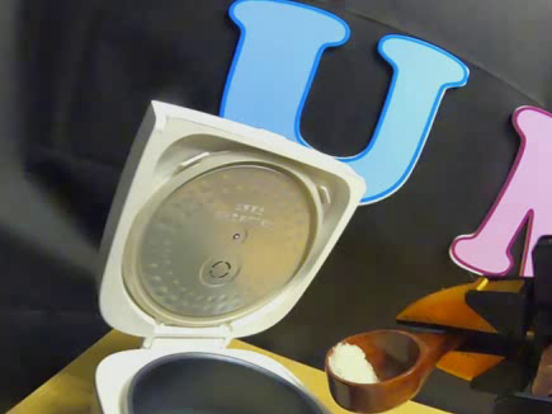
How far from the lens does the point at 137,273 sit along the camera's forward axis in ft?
1.119

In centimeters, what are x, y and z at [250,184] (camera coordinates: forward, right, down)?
(36.0, -2.2, -2.3)

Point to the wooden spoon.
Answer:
(383, 372)

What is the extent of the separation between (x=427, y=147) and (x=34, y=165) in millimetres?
630

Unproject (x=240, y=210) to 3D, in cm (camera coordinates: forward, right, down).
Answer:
(37.0, -3.2, 0.3)

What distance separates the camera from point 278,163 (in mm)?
358

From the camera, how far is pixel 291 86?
21.85 inches

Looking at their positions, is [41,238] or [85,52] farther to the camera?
[41,238]

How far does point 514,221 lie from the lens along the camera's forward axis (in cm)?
56.4

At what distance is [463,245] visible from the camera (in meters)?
0.590

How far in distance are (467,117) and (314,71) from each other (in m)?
0.228

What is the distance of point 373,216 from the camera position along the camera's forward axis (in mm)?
599

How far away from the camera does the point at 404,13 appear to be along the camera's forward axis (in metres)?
0.505

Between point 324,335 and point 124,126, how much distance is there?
52.1 centimetres

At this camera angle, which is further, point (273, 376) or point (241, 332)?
point (241, 332)

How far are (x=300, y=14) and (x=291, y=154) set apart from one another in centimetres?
31.2

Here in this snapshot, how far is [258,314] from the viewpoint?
45.0 centimetres

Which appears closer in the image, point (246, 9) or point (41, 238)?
point (246, 9)
